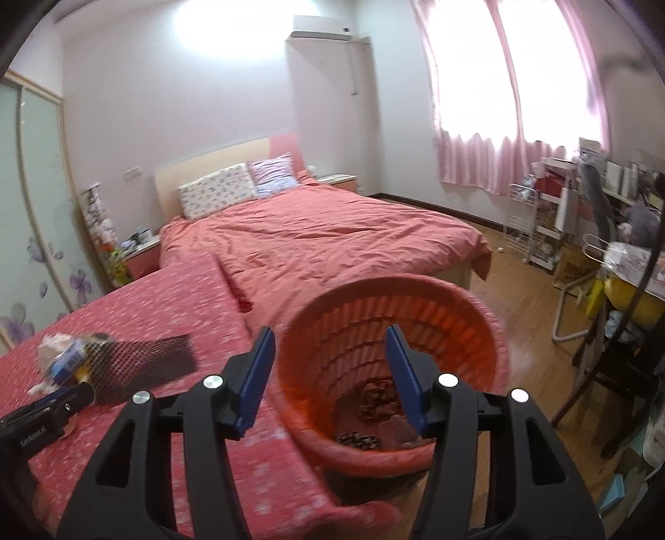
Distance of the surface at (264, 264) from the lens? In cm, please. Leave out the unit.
103

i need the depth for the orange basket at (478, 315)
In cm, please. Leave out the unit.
28

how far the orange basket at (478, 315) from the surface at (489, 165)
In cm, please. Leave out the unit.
220

